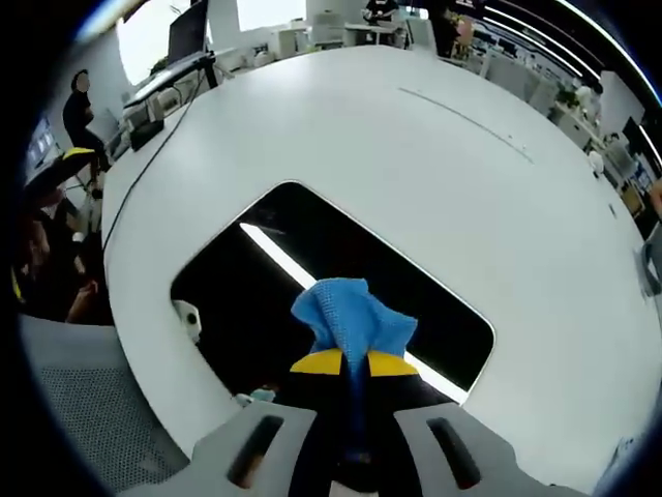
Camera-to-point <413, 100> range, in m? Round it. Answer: 0.31 m.
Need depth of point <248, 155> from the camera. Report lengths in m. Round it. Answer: 0.22 m.
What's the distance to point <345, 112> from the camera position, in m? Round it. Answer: 0.27 m.
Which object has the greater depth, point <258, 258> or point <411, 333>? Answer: Point <258, 258>.
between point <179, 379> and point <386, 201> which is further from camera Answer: Point <386, 201>.
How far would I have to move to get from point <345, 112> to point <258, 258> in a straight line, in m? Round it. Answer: 0.25 m.
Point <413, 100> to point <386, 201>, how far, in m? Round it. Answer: 0.27 m.
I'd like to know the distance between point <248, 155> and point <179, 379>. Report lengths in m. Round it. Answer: 0.24 m.
